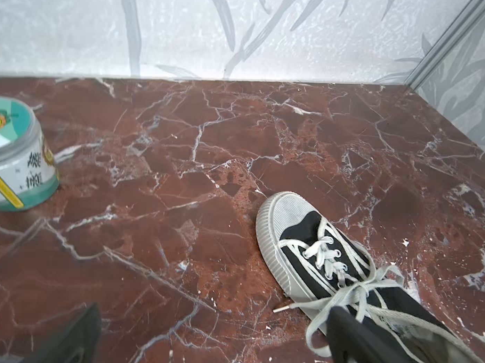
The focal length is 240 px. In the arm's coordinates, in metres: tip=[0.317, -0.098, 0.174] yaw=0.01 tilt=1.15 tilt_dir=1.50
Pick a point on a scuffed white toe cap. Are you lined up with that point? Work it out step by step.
Scuffed white toe cap: pixel (280, 214)
Going straight down, the gripper lands at: (179, 362)
Offset right in the picture ≈ 0.108 m
Offset up in the picture ≈ 0.136 m
Picture right, in the arm's axes = (cos(yaw), sin(yaw)) = (cos(0.01), sin(0.01)) = (1.000, 0.010)
Picture up, in the arm's axes = (-sin(yaw), cos(yaw)) = (-0.010, 1.000)
Move = offset right × picture right + offset up × picture up = 0.108 × (1.000, 0.010) + 0.136 × (-0.010, 1.000) = (0.107, 0.137) m
Target = tip + move = (0.317, -0.098) + (0.107, 0.137) = (0.424, 0.039) m
Distance to move = √(0.107² + 0.137²) = 0.174 m
Lined up (within 0.02 m)? 0.174 ≥ 0.02, so no
